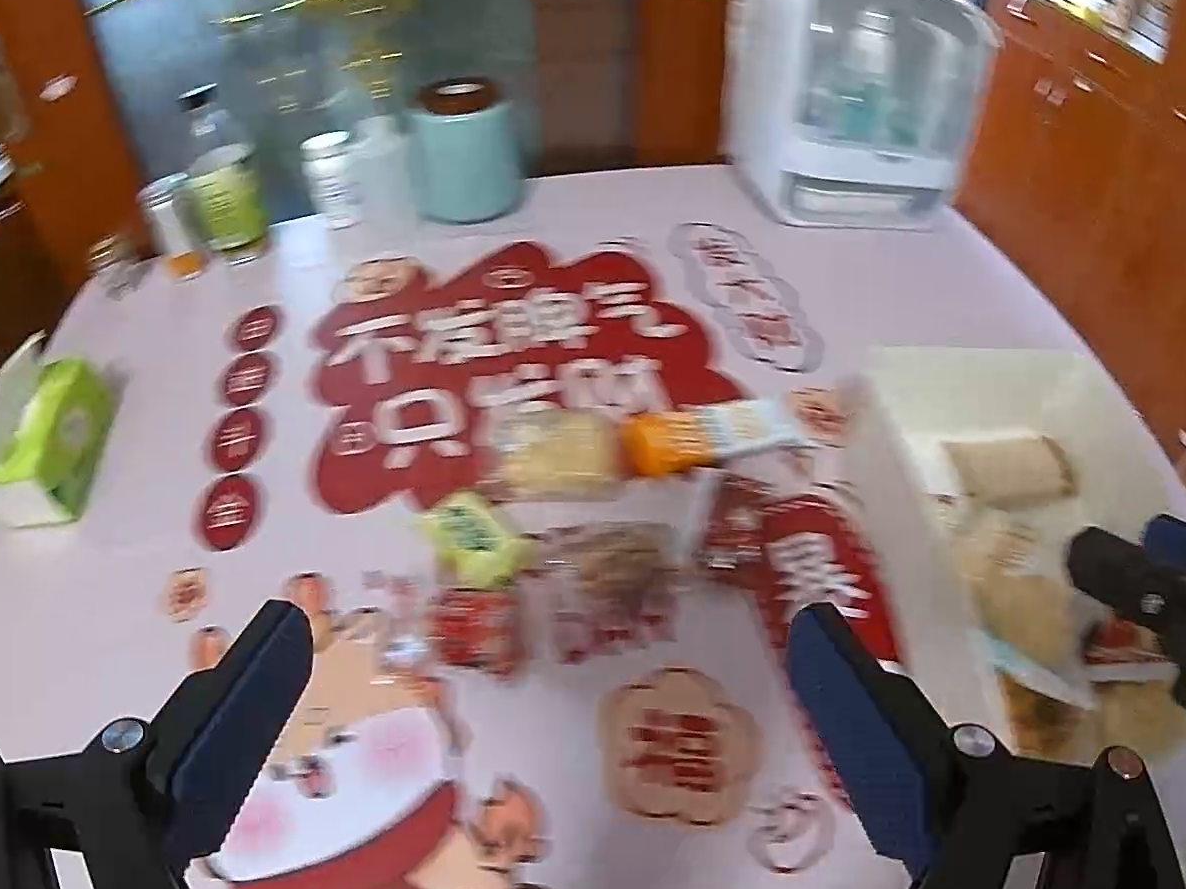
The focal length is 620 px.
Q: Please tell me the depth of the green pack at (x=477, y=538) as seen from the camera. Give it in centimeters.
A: 36.0 centimeters
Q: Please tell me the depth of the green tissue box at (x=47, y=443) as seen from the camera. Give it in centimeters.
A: 36.0 centimeters
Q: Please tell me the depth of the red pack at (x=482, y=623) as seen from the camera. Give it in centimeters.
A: 31.1 centimeters
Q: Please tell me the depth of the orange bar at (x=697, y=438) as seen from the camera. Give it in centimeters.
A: 39.9 centimeters
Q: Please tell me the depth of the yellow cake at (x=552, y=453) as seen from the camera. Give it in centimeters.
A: 38.3 centimeters
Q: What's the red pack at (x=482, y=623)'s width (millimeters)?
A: 51 millimeters
